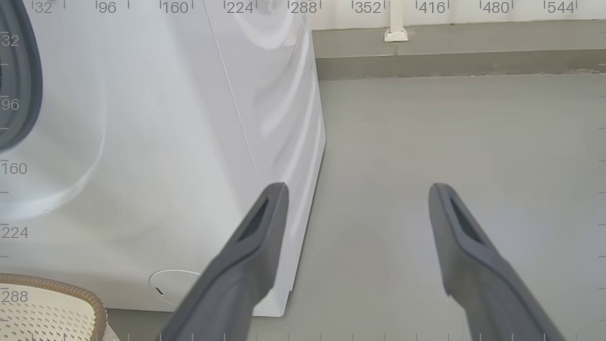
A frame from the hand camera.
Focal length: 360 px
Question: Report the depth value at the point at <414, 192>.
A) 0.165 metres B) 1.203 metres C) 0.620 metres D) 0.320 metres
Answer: C) 0.620 metres

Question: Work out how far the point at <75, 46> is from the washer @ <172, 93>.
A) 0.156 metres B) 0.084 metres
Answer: B) 0.084 metres

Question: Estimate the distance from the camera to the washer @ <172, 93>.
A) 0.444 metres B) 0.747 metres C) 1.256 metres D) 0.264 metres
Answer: D) 0.264 metres

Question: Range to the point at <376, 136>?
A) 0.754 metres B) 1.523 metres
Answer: A) 0.754 metres

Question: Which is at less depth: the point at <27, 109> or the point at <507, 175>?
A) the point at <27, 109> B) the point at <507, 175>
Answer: A) the point at <27, 109>

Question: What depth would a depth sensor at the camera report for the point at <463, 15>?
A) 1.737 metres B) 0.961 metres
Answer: B) 0.961 metres

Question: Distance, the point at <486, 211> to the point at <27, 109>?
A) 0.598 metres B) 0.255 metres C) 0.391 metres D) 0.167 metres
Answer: A) 0.598 metres

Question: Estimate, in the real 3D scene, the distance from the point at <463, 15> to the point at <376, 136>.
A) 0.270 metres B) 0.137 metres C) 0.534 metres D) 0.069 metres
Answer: C) 0.534 metres

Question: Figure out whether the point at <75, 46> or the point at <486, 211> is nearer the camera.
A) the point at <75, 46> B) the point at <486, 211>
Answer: A) the point at <75, 46>

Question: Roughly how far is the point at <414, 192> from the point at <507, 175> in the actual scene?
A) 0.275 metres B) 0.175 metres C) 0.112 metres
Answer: B) 0.175 metres

